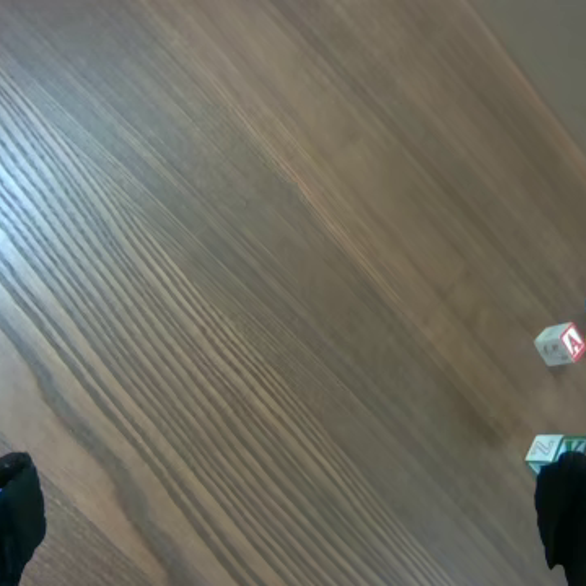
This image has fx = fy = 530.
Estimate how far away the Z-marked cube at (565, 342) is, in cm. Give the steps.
Real size ~ 4.0 cm
Endpoints: (540, 355), (580, 335)
Size in pixels = sqrt((580 - 540)**2 + (355 - 335)**2) = 45 px
Depth = focal length * real size / size in pixels = 530 * 4.0 / 45 = 47.1 cm
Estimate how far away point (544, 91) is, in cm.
63.6
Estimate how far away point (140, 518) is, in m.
0.321
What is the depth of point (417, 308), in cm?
46.3
